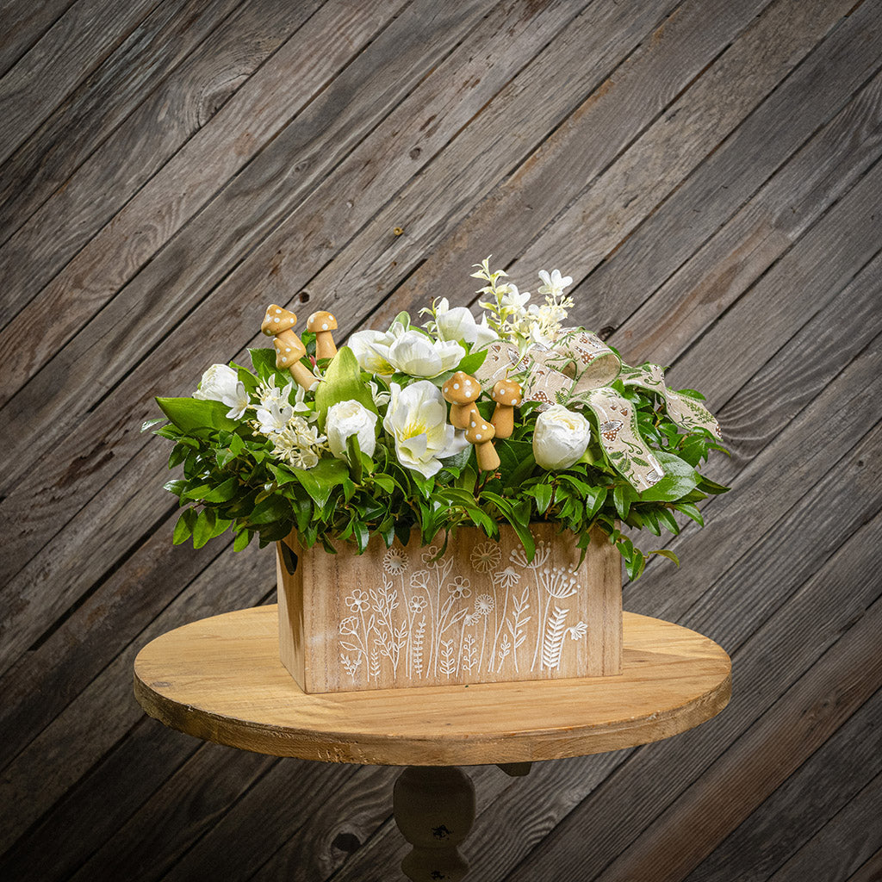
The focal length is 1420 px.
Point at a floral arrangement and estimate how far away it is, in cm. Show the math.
Pixel: (440, 431)
Endpoints: (145, 426), (718, 426)
Apparent span = 718 − 145 = 573 px
True span ≈ 49.1 cm
Depth = focal length × true span / apparent span = 1420 × 49.1 / 573 = 121.7 cm
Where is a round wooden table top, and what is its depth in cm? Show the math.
Pixel: (426, 721)
Endpoints: (135, 694), (726, 703)
Apparent span = √((726 − 135)² + (703 − 694)²) = 591 px
True span ≈ 49.5 cm
Depth = focal length × true span / apparent span = 1420 × 49.5 / 591 = 118.9 cm
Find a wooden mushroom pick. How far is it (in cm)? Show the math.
Pixel: (287, 344)
Endpoints: (270, 304), (307, 388)
Apparent span = √((307 − 270)² + (388 − 304)²) = 92 px
True span ≈ 7.9 cm
Depth = focal length × true span / apparent span = 1420 × 7.9 / 92 = 121.9 cm
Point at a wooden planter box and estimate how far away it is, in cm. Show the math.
Pixel: (448, 613)
Endpoints: (279, 618), (620, 605)
Apparent span = √((620 − 279)² + (618 − 605)²) = 341 px
True span ≈ 30.0 cm
Depth = focal length × true span / apparent span = 1420 × 30.0 / 341 = 124.9 cm
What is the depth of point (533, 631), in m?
1.264
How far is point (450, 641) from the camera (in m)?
1.250
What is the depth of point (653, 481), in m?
1.198
